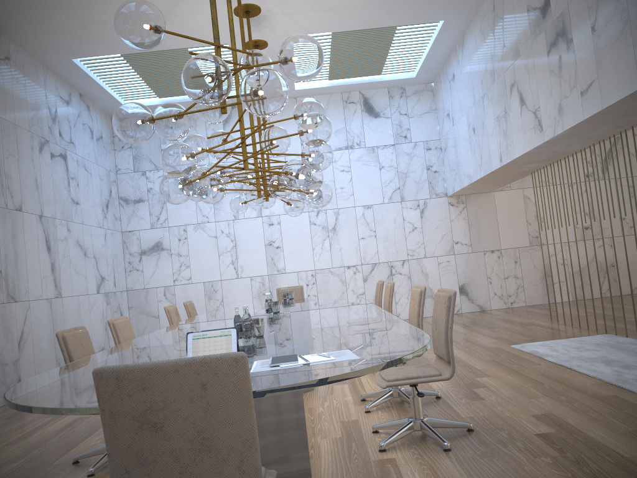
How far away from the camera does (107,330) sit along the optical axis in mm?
10355

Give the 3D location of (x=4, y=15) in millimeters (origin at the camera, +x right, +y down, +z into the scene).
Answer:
(-4122, -2929, 7246)

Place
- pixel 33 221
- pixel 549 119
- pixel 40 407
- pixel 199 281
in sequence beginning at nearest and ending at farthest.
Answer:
pixel 40 407 < pixel 549 119 < pixel 33 221 < pixel 199 281

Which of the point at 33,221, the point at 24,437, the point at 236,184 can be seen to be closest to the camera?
the point at 24,437

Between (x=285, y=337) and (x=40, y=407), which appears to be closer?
(x=40, y=407)

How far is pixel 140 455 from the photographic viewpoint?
70.3 inches

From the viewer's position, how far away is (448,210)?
38.8 feet

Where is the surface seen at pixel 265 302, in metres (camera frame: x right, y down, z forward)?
(-0.55, 0.66, 5.78)

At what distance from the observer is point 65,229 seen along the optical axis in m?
9.04

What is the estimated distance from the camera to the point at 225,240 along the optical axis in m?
11.7

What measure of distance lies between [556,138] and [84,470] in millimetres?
6042

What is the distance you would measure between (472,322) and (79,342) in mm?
7357

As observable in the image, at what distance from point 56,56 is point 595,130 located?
7.82 meters

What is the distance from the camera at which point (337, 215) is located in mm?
11794

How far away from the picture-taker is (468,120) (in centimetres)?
983

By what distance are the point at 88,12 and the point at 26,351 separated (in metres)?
4.64

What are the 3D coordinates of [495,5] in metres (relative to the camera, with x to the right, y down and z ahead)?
(2.55, -3.37, 7.96)

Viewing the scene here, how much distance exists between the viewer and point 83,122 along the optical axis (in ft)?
33.8

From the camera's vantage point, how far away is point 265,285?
38.4 ft

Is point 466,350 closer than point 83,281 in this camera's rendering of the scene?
Yes

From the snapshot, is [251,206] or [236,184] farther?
[251,206]

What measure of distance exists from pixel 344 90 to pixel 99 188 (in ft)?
17.8

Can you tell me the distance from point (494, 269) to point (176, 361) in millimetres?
10860
